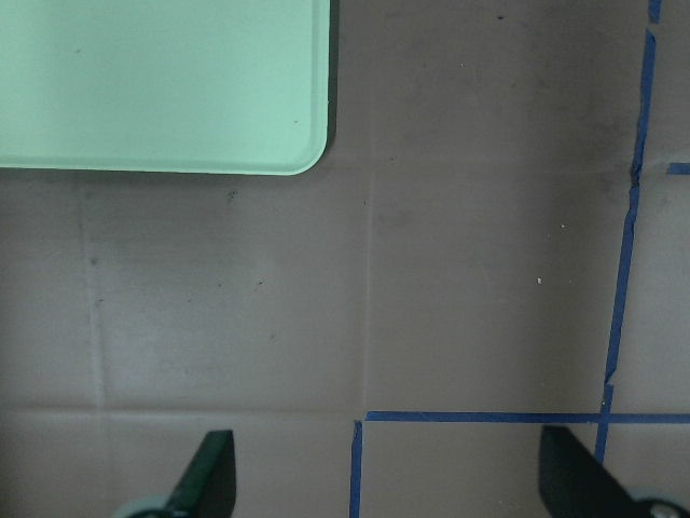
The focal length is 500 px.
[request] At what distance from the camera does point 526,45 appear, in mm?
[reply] 414 millimetres.
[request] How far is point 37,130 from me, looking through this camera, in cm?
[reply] 41.7 centimetres.
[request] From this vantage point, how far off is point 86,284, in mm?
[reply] 445 millimetres.
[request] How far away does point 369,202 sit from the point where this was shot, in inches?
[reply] 17.2 inches.
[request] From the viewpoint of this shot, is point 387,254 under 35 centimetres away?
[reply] No.
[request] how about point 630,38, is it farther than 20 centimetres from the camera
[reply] Yes.
